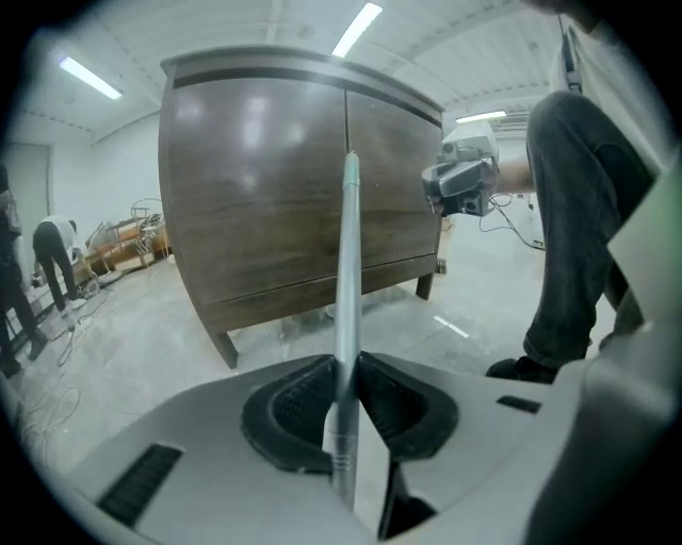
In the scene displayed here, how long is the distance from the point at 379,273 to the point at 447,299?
41.5 centimetres

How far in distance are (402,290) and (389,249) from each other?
35.2 cm

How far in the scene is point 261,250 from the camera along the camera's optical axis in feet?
0.998

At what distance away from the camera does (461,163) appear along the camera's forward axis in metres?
0.186

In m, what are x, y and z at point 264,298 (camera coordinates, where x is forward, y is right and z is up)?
(0.337, -0.180, -0.061)

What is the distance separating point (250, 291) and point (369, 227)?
322 mm

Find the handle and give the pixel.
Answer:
(347, 265)

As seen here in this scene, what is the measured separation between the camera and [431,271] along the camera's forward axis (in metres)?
0.596

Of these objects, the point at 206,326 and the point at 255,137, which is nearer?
the point at 255,137

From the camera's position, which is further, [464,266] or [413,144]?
[464,266]

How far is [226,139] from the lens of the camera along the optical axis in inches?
7.85

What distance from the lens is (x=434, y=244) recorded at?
1.821ft

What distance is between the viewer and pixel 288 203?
29.9cm

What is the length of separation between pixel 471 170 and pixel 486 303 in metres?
0.691

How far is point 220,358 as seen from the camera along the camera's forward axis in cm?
37.6

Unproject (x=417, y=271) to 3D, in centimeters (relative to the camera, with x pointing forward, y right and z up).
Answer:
(55.5, 26.3, -0.1)

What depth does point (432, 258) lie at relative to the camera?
1.879 feet

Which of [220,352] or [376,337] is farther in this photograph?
[376,337]
